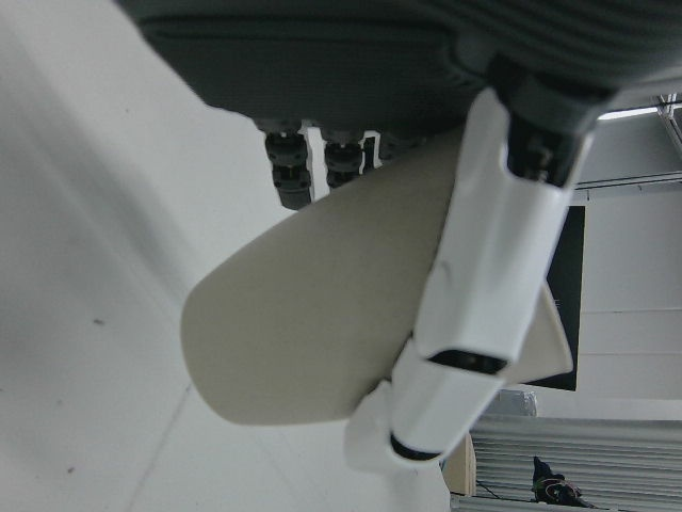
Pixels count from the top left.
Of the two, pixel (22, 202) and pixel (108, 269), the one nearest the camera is pixel (22, 202).
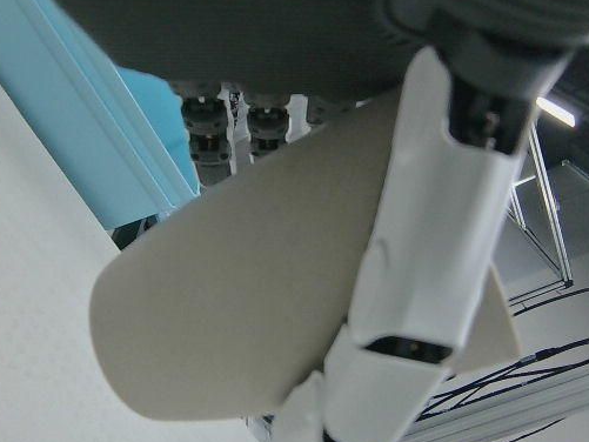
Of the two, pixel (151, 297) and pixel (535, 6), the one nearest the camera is pixel (535, 6).
